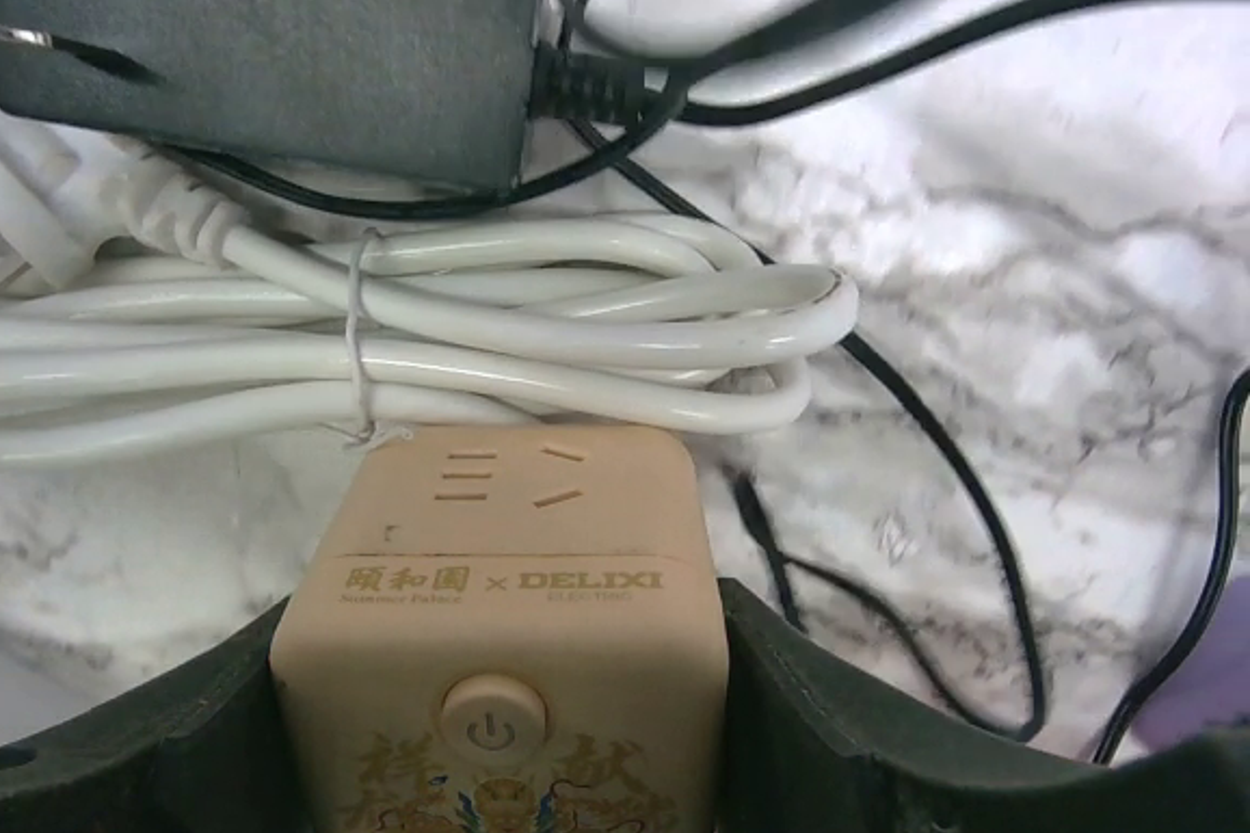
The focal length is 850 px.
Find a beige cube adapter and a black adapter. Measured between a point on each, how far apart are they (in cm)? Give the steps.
Beige cube adapter: pixel (498, 660), depth: about 10.0 cm
Black adapter: pixel (392, 70), depth: about 12.6 cm
Offset across the image: about 8.5 cm
Depth offset = 12.6 - 10.0 = 2.6 cm
Straight-line distance = sqrt(offset across the image^2 + depth offset^2) = sqrt(8.5^2 + 2.6^2) = 8.9 cm
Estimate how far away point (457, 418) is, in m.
0.15
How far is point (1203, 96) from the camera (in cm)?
15.0
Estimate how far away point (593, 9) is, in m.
0.15
